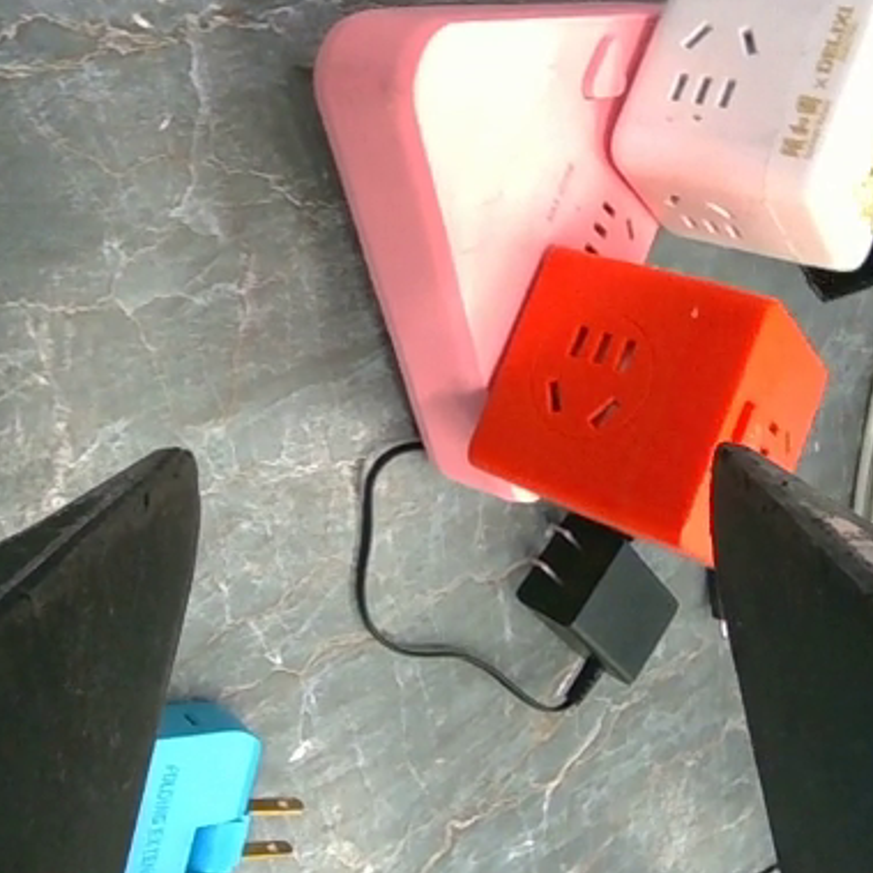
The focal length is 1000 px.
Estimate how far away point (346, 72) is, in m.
0.21
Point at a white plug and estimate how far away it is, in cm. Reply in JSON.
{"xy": [761, 134], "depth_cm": 23.2}
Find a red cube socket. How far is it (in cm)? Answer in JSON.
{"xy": [659, 365], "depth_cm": 22.3}
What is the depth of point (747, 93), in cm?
23.6
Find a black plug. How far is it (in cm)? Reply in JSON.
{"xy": [593, 590], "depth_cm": 31.4}
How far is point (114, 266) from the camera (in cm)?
22.0
